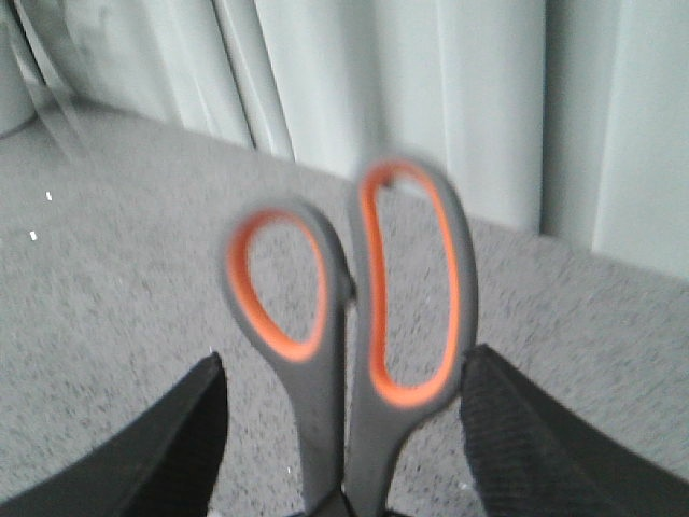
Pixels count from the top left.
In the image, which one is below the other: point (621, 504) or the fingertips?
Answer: Point (621, 504)
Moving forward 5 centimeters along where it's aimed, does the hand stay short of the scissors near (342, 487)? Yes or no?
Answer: No
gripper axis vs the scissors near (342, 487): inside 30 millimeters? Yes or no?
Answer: No
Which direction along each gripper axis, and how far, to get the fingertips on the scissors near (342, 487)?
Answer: Left by 0.2 centimeters, down by 4.9 centimeters, forward by 2.2 centimeters
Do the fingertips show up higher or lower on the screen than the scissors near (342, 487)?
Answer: Higher
